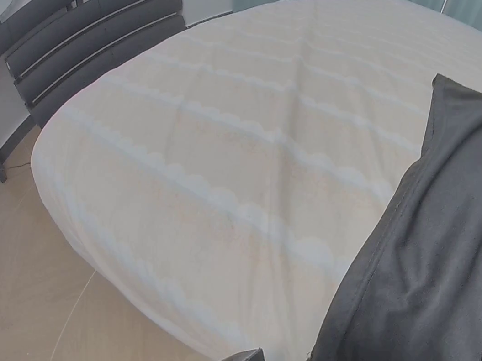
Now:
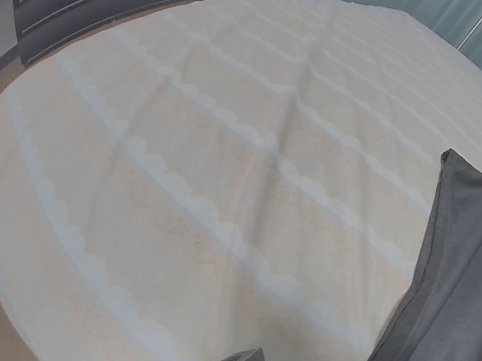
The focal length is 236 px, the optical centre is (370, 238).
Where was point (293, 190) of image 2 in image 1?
[313, 110]
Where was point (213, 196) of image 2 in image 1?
[256, 119]
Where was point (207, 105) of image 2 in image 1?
[238, 77]
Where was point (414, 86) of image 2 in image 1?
[399, 43]
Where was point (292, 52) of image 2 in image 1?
[291, 38]
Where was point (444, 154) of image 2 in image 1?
[434, 80]
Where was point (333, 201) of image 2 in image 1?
[345, 113]
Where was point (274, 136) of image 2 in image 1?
[292, 84]
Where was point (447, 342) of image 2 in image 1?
[462, 195]
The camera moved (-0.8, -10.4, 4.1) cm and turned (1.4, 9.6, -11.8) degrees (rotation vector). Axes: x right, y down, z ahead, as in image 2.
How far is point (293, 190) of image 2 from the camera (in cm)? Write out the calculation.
Same point in image 1: (313, 110)
Lens distortion: too large to triangulate
Depth by eye ≈ 17.6 cm
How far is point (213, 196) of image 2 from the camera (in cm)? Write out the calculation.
Same point in image 1: (256, 119)
Lens distortion: too large to triangulate
Depth by eye ≈ 14.4 cm
